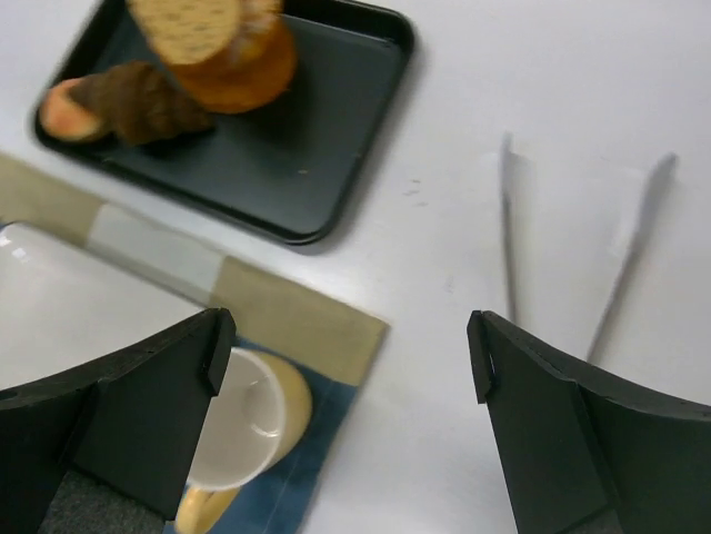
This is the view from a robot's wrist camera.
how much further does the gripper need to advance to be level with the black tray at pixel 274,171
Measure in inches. 9.5 inches
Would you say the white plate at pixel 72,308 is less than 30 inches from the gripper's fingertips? yes
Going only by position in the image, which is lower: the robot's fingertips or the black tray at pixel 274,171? the robot's fingertips
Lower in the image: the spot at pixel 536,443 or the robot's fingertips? the spot at pixel 536,443
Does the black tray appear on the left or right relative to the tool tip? left
